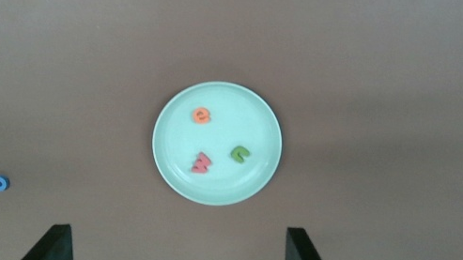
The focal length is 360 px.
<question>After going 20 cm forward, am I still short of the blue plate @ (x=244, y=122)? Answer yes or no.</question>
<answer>Yes.</answer>
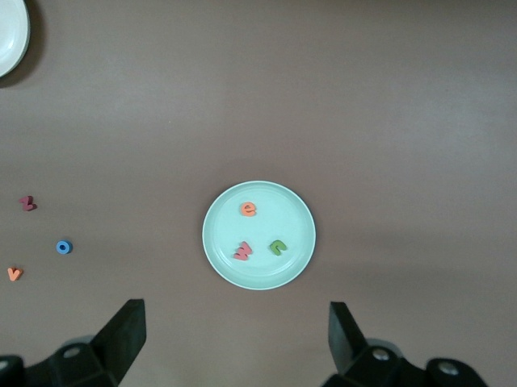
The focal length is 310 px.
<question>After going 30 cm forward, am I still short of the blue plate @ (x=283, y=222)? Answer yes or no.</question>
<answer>Yes.</answer>
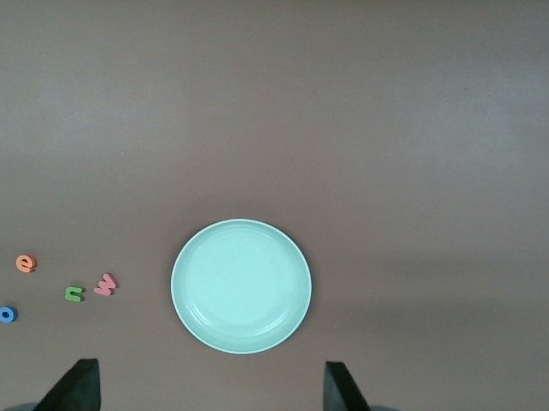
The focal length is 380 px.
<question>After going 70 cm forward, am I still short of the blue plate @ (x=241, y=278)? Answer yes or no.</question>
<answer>No.</answer>
